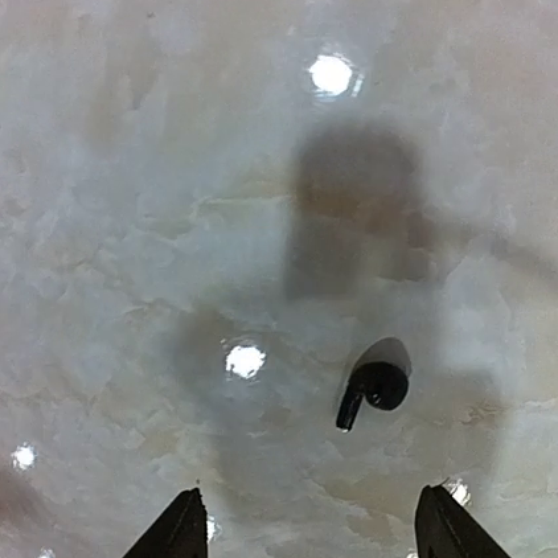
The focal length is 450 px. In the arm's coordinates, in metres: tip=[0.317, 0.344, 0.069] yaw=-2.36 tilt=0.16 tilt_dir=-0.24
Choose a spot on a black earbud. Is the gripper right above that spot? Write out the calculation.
Black earbud: at (378, 381)
Going straight down, the gripper lands at: (324, 381)
Gap right in the picture ≈ 0.018 m
Gap up in the picture ≈ 0.003 m
Picture right, in the arm's axes = (cos(yaw), sin(yaw)) = (cos(-2.36), sin(-2.36)) = (-0.710, -0.704)
Picture up, in the arm's axes = (-sin(yaw), cos(yaw)) = (0.704, -0.710)
Move = gap right × picture right + gap up × picture up = 0.018 × (-0.710, -0.704) + 0.003 × (0.704, -0.710) = (-0.011, -0.015) m
Target = tip + move = (0.317, 0.344) + (-0.011, -0.015) = (0.306, 0.329) m
Length of the move = √((-0.011)² + (-0.015)²) = 0.019 m
Lined up (within 0.02 m)? 0.019 < 0.02, so yes
